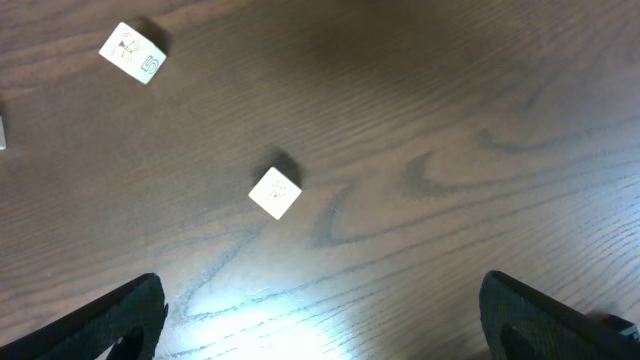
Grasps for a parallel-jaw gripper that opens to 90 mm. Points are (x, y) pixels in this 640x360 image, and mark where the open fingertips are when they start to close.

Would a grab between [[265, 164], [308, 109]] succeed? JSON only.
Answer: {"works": false, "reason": "finger_hits_object"}

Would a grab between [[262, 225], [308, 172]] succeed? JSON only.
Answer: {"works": true}

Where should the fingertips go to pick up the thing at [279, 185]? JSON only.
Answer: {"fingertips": [[252, 172], [300, 211]]}

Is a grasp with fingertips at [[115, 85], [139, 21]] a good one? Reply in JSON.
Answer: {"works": true}

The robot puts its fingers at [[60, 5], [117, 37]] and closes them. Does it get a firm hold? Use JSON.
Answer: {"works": false, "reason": "misses"}

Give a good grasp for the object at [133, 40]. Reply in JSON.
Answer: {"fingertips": [[128, 23], [162, 91]]}

